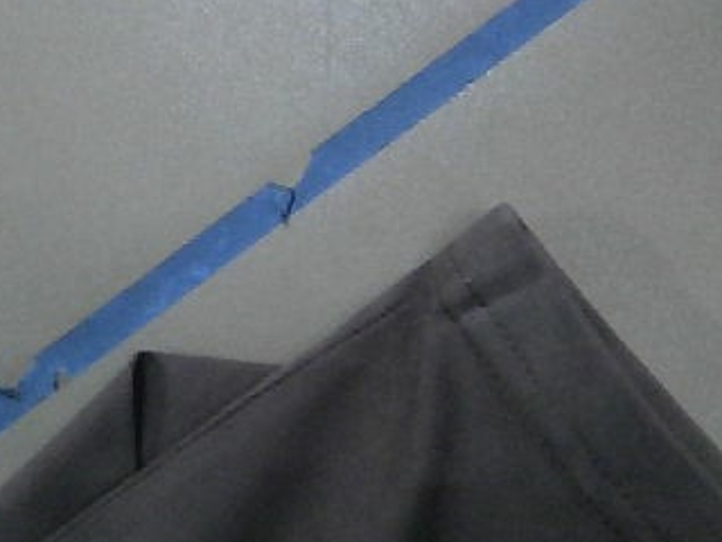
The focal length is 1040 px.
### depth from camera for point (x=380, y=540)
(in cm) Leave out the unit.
21.5

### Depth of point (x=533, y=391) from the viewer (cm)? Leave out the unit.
21.9

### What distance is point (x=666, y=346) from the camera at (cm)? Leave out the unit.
21.9

